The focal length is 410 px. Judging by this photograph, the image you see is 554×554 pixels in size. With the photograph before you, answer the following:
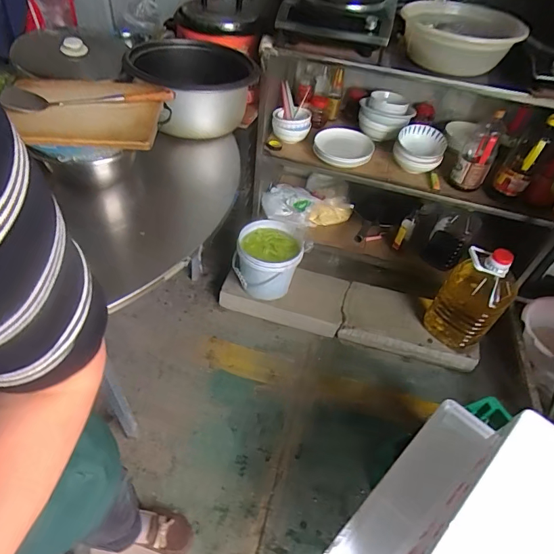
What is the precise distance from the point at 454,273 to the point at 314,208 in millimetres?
691

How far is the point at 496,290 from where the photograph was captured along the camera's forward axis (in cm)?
120.5

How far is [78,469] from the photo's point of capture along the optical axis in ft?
1.435

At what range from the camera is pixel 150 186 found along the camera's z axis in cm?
102.9

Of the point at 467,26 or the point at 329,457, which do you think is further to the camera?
the point at 329,457

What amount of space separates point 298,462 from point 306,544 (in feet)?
0.729

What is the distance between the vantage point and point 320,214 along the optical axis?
71.98 inches

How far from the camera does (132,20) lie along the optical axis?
1.250 m

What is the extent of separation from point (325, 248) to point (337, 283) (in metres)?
0.233

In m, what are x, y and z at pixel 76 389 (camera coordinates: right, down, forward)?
(-0.156, 0.088, 0.307)

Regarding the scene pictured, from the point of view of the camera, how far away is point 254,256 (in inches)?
55.80

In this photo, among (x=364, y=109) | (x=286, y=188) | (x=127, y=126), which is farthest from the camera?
(x=286, y=188)

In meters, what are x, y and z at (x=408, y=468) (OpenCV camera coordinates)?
(0.301, 0.441, 0.944)

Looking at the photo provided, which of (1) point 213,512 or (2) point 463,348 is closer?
(1) point 213,512

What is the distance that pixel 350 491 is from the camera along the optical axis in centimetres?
119.8

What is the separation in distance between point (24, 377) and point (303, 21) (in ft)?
3.391

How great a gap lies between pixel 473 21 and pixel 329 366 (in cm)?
107.4

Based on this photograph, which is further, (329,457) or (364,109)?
(364,109)

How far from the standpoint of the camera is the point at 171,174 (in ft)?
3.423

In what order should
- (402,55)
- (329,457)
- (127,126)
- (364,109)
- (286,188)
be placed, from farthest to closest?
(286,188) → (364,109) → (329,457) → (402,55) → (127,126)

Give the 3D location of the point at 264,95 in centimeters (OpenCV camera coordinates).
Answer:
(-4.0, -55.1, 128.1)

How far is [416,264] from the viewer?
67.16 inches

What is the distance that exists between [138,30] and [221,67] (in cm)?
31.4
